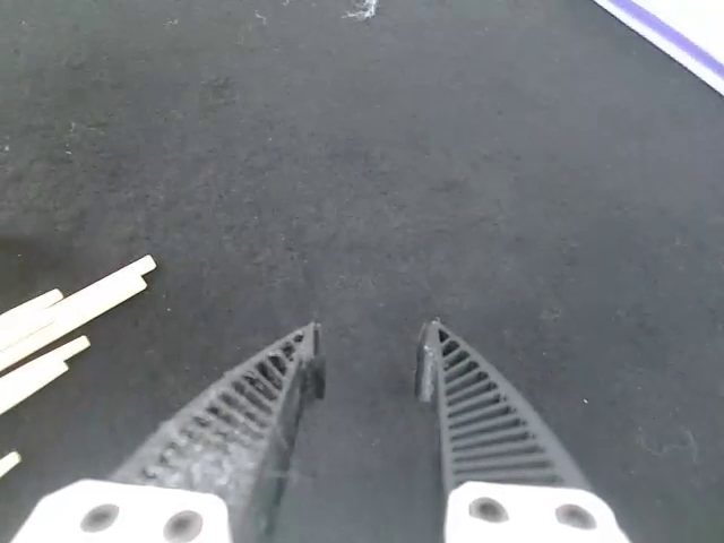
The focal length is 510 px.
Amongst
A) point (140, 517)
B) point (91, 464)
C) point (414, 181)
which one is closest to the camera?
point (140, 517)

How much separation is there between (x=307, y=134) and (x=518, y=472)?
0.186m

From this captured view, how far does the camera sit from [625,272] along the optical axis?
20.0 cm

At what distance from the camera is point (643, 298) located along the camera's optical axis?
19.5 centimetres

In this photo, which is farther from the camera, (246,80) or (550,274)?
(246,80)

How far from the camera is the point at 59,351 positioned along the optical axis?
188 millimetres

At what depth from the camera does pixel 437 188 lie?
0.221m

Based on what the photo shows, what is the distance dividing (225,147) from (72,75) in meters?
0.097

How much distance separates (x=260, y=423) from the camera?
0.099 metres

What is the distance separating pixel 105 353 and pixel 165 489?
125 mm

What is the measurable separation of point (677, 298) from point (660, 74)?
0.400 ft

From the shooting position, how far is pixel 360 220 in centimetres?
21.5

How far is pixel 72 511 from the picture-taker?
0.243 ft

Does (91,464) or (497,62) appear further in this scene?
(497,62)

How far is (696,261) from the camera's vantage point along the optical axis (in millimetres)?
202

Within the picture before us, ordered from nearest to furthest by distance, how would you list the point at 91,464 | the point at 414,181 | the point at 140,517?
the point at 140,517
the point at 91,464
the point at 414,181

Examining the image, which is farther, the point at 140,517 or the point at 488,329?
the point at 488,329

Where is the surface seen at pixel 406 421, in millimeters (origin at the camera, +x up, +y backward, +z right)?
(-54, -175, 17)

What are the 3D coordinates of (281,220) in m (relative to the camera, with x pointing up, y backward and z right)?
(0.018, -0.215, -0.031)

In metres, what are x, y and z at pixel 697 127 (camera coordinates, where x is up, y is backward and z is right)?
(0.062, -0.234, 0.155)

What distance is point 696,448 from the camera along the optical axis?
6.67 inches

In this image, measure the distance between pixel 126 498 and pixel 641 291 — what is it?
0.188 metres

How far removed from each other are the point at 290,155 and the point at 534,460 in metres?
0.176
